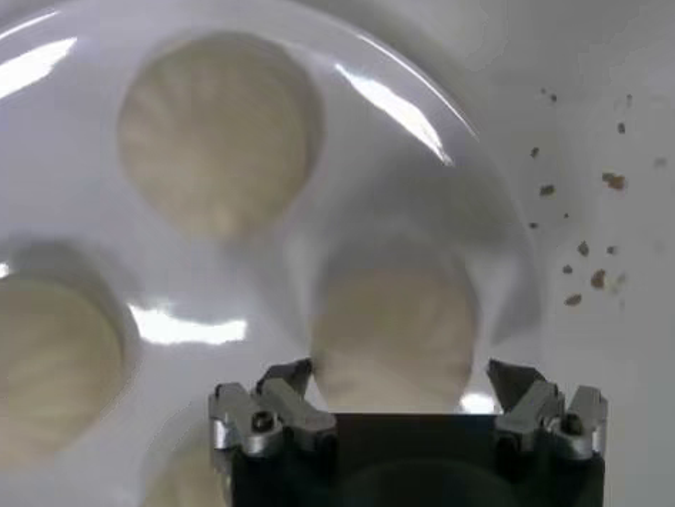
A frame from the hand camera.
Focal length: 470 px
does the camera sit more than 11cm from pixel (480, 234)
yep
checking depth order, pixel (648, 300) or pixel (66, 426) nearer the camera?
pixel (66, 426)
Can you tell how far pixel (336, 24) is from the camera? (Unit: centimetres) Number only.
21
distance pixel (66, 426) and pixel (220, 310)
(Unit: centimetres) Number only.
8
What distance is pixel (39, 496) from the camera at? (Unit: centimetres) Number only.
24
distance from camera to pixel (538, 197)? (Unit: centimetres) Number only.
25
